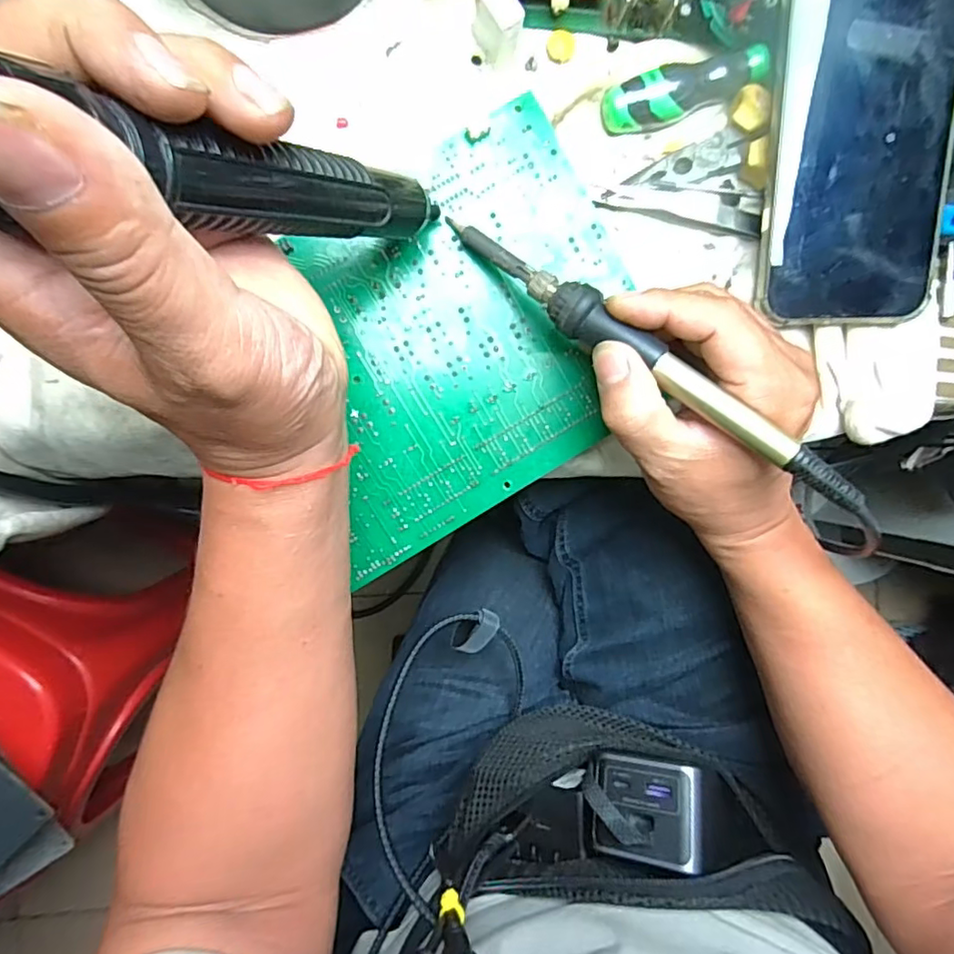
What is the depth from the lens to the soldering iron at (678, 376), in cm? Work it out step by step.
Edge pixels: (447, 217), (875, 548)
True size across the view: about 22.7 cm
Size in pixels = sqrt((875 - 447)^2 + (548 - 217)^2) = 541 px
Focal length: about 580 px
Depth = focal length * true size / size in pixels = 580 * 22.7 / 541 = 24.3 cm
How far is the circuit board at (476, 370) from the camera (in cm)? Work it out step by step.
Edge pixels: (530, 94), (354, 587)
True size across the view: about 25.4 cm
Size in pixels = sqrt((530 - 354)^2 + (587 - 94)^2) = 523 px
Depth = focal length * true size / size in pixels = 580 * 25.4 / 523 = 28.2 cm
